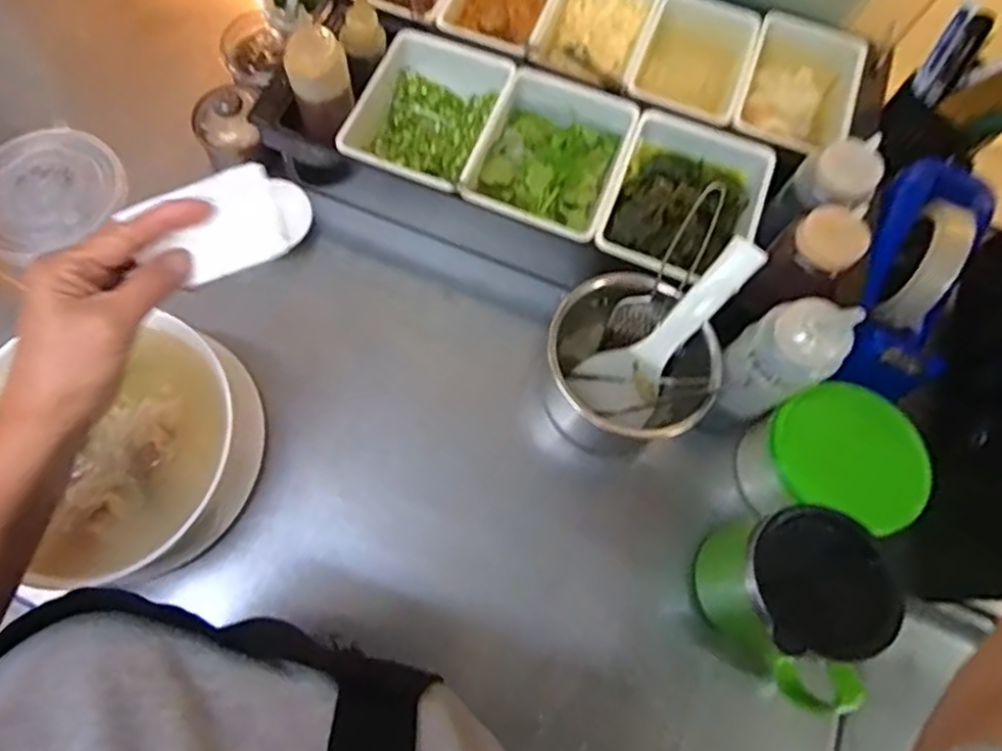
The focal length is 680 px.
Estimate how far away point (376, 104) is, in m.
0.562
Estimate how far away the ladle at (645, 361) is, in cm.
49.3
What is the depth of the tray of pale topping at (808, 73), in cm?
60.7
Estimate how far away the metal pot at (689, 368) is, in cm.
50.3
